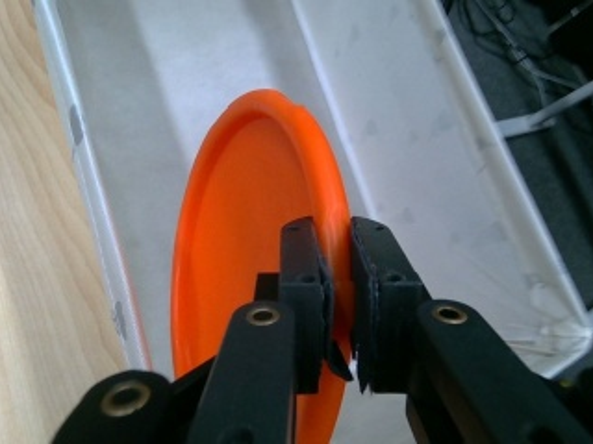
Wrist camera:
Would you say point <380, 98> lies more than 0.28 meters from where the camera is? yes
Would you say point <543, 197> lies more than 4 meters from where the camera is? no
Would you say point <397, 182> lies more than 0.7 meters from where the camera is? no
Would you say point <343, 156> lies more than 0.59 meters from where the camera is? no
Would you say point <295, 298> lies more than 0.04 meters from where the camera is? yes
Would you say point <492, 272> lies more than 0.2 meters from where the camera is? yes
